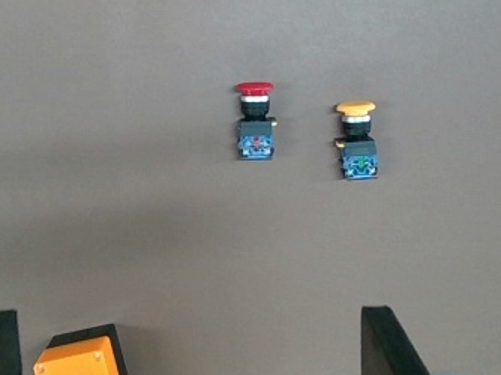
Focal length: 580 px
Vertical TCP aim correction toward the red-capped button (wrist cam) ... up
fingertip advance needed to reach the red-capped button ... 43.0 cm
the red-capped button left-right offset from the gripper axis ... 3.6 cm right
